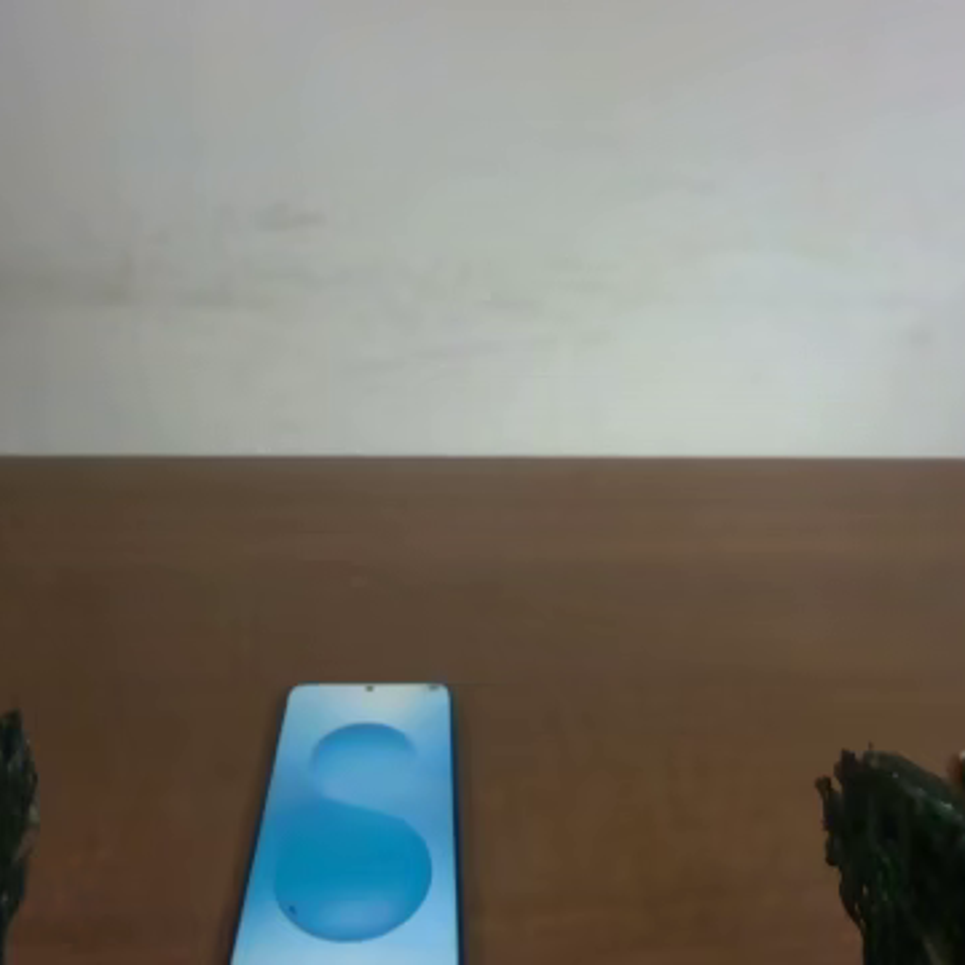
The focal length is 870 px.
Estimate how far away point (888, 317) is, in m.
0.624
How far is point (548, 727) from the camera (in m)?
0.386
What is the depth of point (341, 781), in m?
0.343
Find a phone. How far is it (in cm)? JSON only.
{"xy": [355, 859], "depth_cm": 30.8}
